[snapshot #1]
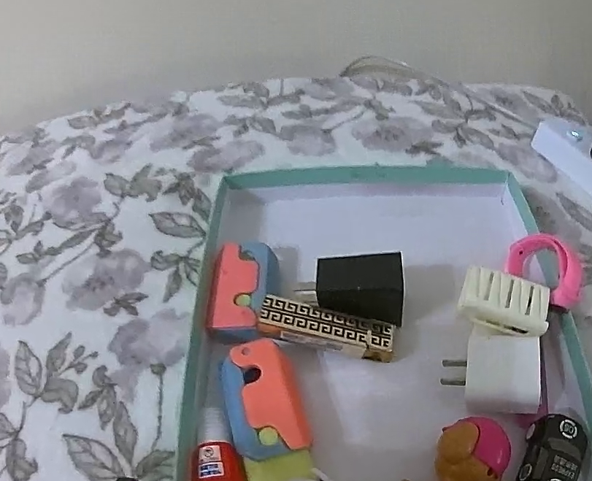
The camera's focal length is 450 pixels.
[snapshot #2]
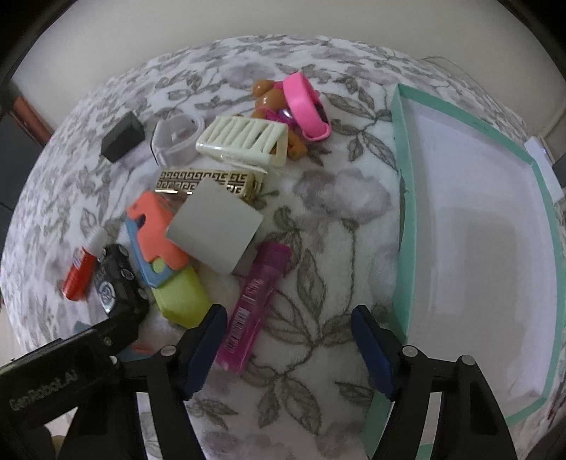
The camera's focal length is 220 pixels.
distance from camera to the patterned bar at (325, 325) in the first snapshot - 252mm
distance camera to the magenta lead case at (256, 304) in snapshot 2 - 116mm
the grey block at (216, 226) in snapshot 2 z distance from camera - 109mm
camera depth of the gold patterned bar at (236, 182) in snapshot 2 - 131mm
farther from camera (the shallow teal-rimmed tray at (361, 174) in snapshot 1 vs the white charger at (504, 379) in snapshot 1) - the shallow teal-rimmed tray
